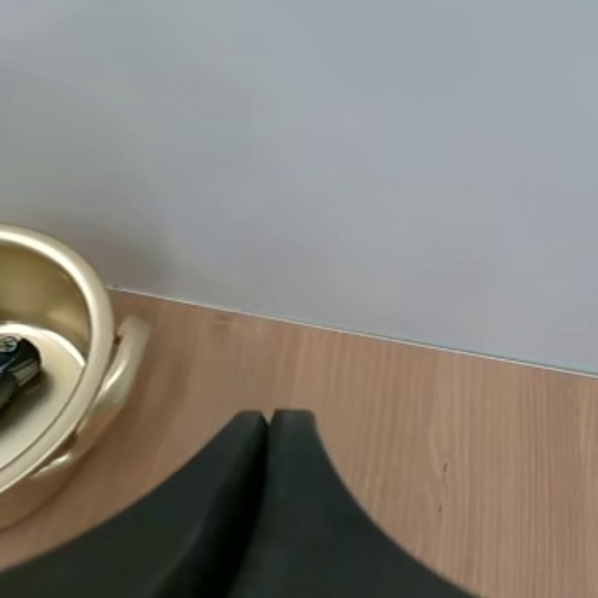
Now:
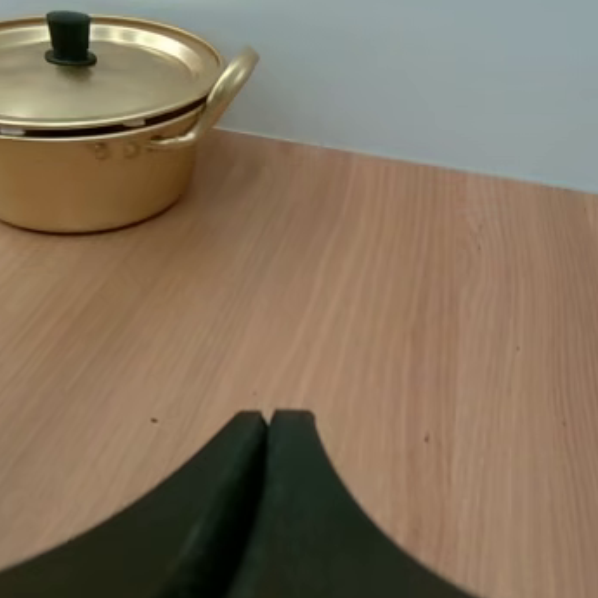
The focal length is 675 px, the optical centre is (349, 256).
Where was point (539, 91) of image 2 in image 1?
[525, 288]
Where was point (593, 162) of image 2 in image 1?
[592, 350]
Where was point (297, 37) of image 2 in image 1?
[217, 221]
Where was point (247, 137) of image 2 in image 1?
[176, 307]
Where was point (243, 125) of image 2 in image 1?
[171, 290]
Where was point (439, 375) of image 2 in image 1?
out of view
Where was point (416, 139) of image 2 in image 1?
[376, 317]
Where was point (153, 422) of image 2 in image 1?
out of view
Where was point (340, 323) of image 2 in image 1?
out of view
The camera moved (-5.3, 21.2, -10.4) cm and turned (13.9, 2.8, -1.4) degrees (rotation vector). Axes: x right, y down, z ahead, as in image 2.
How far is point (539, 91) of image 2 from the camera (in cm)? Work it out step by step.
In image 1: (525, 288)
Lens distortion: small
With the camera's turn undone = (525, 288) rotated by (-13.9, -2.8, 1.4) degrees = (494, 460)
Parallax in y = 460 - 91 = 369 px
Pixels from centre = 460 - 256 = 204 px
Depth = (focal length · move down - pixels from centre · move ahead) / parallax = (675 · 21.2 - 204 · (-10.4)) / 369 = (14310 - (-2121.6)) / 369 = 16431.6 / 369 = 44.5 cm
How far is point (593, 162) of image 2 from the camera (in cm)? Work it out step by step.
In image 1: (592, 350)
Lens distortion: small
With the camera's turn undone = (592, 350) rotated by (-13.9, -2.8, 1.4) degrees = (566, 529)
Parallax in y = 529 - 162 = 367 px
Pixels from centre = 529 - 256 = 273 px
Depth = (focal length · move down - pixels from centre · move ahead) / parallax = (675 · 21.2 - 273 · (-10.4)) / 367 = (14310 - (-2839.2)) / 367 = 17149.2 / 367 = 46.7 cm
